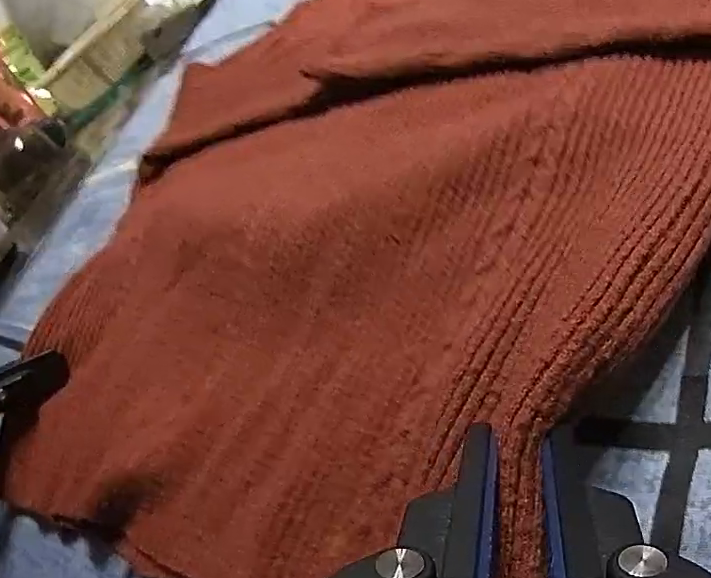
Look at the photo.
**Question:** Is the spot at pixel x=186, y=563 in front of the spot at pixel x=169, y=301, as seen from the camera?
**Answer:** yes

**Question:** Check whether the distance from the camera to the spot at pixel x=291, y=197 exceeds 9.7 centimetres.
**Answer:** yes

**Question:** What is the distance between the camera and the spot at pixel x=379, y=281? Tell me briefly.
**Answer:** Around 18.7 centimetres.

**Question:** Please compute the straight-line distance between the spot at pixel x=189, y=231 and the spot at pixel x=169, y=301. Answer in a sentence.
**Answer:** It comes to 3.3 centimetres.

